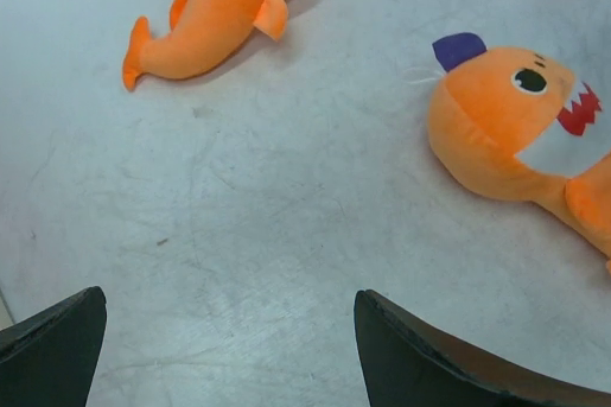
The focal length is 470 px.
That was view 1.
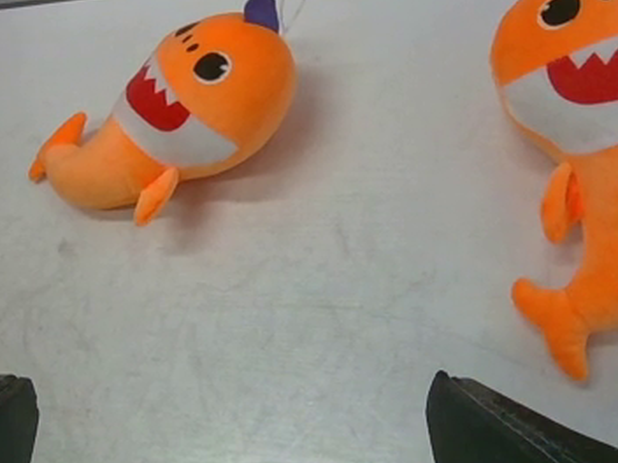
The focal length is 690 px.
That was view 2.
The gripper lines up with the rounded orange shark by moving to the left.
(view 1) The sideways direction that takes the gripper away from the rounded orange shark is left.
